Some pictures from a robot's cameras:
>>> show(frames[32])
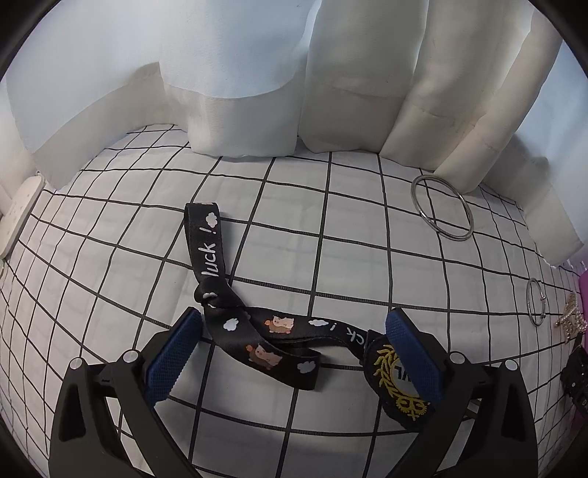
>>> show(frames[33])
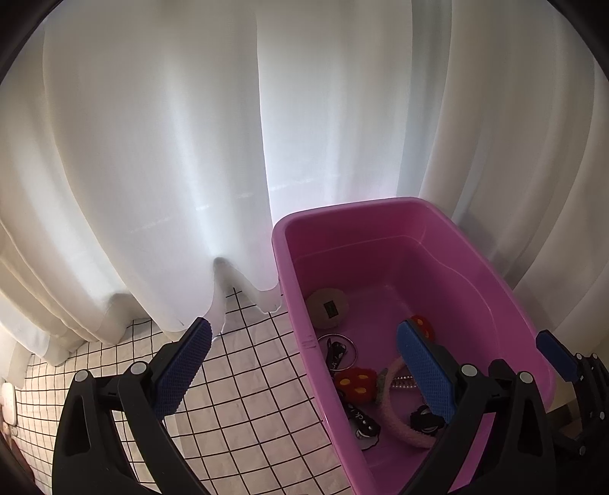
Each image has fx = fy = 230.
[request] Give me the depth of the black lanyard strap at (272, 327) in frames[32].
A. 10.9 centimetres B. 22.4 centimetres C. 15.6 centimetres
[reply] A
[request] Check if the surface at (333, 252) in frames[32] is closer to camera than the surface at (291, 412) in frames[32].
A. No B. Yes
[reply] A
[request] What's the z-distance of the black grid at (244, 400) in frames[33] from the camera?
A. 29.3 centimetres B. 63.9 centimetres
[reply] A
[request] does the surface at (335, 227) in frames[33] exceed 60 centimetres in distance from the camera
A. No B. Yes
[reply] A
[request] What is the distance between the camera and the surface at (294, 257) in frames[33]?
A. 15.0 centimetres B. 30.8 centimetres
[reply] B
